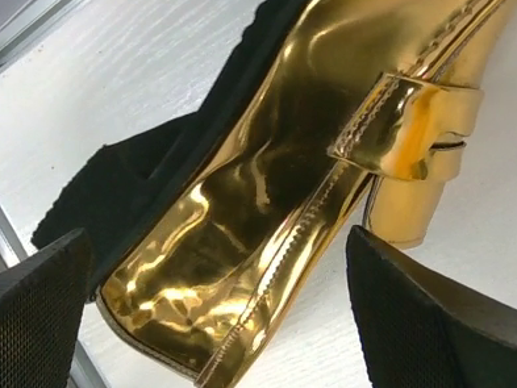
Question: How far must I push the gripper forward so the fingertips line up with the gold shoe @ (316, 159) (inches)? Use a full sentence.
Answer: Depth-wise, along the approach, the gold shoe @ (316, 159) lies in front of the fingers by 1.0 in.

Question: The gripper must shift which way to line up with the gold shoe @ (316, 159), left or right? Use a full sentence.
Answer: With the gripper as reference, the gold shoe @ (316, 159) sits to the right.

